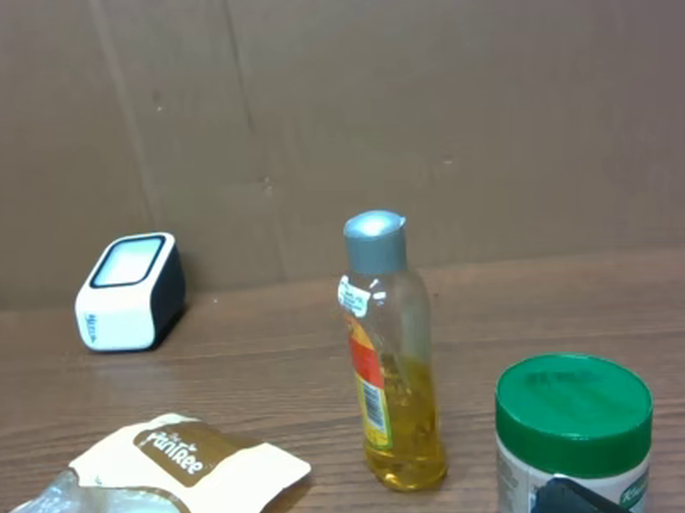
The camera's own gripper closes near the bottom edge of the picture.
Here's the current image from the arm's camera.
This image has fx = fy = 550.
How far is the green cap @ (x=571, y=398) from my fingertips? (Unit: mm)

211 millimetres

What depth would a depth sensor at the camera report for the bottle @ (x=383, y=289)? (Unit: mm)

286 millimetres

For alignment with the bottle, would you move the gripper left or right?

Right

